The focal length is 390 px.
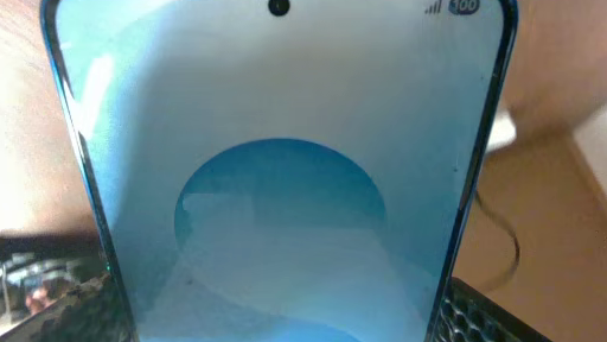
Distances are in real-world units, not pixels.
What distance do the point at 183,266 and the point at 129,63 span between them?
0.044m

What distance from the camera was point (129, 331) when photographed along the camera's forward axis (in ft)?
0.295

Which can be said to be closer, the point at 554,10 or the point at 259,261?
the point at 259,261

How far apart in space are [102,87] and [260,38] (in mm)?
29

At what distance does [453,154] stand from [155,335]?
0.258 feet

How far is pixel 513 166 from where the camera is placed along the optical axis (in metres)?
0.878

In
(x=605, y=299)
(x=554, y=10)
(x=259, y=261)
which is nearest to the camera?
(x=259, y=261)

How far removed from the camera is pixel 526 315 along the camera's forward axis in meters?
0.802

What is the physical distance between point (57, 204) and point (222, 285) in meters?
0.322

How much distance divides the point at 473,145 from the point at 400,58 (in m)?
0.022

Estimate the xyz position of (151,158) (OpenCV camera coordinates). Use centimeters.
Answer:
(-2.9, -0.2, 7.2)

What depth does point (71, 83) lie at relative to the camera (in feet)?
0.211

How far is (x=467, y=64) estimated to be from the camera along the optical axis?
0.065 m

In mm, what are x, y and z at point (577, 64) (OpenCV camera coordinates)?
(277, -107, 392)

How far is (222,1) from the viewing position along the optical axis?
5.9 cm

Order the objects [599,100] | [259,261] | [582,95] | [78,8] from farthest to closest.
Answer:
1. [599,100]
2. [582,95]
3. [259,261]
4. [78,8]

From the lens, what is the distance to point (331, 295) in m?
0.089

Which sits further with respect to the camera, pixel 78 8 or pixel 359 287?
pixel 359 287

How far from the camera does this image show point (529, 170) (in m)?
0.866

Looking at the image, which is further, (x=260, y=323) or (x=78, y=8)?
(x=260, y=323)

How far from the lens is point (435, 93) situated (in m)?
0.067

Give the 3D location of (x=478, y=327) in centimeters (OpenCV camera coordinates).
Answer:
(3.5, 3.1, 7.9)

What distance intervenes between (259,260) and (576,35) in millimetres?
360
